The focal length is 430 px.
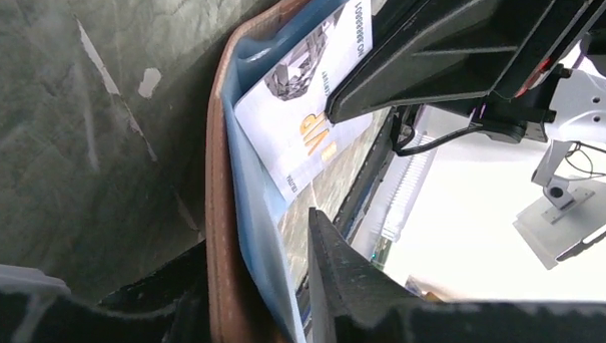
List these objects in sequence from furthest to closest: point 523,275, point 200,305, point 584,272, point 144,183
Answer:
point 523,275 > point 584,272 > point 144,183 > point 200,305

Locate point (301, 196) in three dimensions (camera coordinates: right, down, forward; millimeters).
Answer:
(-1, 14, 246)

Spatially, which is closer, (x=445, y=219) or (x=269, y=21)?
(x=269, y=21)

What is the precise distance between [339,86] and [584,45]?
190 mm

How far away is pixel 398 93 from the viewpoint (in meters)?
0.170

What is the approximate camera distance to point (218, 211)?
0.098 metres

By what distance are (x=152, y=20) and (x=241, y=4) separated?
3.6 centimetres

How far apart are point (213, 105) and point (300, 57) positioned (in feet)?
0.105

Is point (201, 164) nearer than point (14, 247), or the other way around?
point (14, 247)

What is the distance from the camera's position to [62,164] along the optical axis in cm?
8.3

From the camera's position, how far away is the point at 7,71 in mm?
66

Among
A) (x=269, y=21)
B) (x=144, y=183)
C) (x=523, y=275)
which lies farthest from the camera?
(x=523, y=275)

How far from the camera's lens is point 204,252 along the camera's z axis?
101mm

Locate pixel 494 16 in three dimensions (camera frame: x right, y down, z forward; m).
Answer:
(0.075, -0.061, 0.168)

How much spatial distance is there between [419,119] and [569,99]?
0.158 metres

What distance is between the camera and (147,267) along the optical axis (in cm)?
12.5

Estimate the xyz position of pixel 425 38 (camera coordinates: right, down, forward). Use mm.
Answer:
(42, -46, 149)

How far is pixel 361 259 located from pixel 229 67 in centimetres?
6.2

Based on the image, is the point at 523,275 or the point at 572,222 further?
the point at 523,275

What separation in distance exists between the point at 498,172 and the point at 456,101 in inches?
41.50

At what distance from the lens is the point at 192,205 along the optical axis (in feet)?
0.447

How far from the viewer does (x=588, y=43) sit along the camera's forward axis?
0.252m

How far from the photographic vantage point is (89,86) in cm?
8.2
